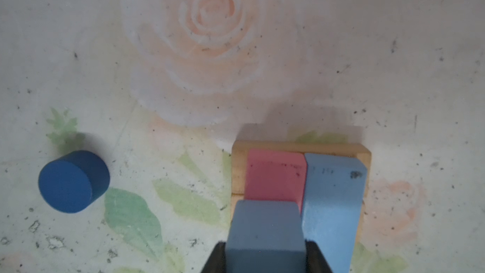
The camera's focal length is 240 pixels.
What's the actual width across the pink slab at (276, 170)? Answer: Roughly 28 millimeters
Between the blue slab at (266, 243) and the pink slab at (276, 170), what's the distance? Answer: Roughly 33 millimeters
